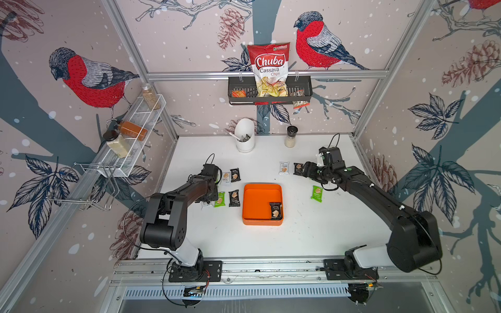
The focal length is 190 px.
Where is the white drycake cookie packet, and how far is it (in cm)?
(284, 166), 105.5 cm
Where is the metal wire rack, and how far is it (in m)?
(88, 185), 0.595 m
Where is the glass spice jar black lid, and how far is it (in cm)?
(290, 140), 113.4 cm
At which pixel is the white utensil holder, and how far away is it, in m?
(244, 128), 1.086 m
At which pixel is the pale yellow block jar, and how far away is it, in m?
(115, 141), 0.657 m
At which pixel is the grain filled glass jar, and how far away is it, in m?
(153, 103), 0.863 m
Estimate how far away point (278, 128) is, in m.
1.248
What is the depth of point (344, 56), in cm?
91.6
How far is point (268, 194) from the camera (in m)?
0.968
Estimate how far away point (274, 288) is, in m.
0.712
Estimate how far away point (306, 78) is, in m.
0.934
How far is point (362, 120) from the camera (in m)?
1.163
